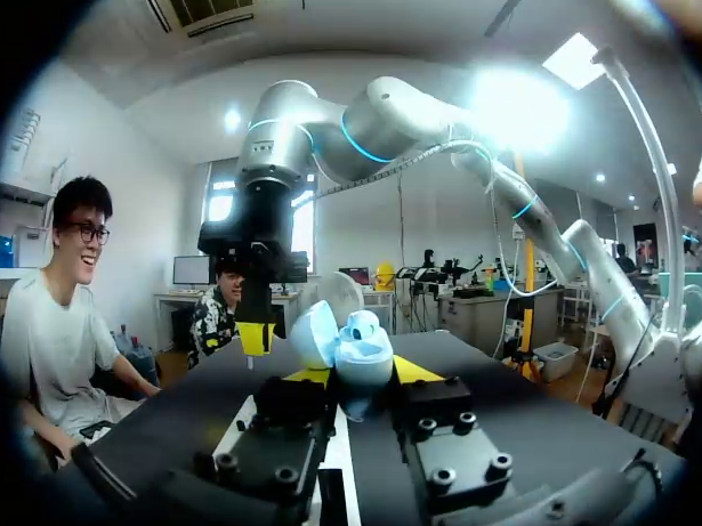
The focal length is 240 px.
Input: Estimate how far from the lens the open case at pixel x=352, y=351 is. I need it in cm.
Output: Maybe 8.9 cm.
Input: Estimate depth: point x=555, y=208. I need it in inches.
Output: Point x=555, y=208 sits about 113.6 in away.
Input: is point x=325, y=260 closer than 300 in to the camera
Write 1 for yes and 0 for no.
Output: 1
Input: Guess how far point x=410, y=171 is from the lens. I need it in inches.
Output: Its depth is about 112.3 in.
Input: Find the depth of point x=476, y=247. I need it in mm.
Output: Approximately 2811 mm.
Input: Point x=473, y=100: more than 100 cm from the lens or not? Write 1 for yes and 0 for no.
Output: 1
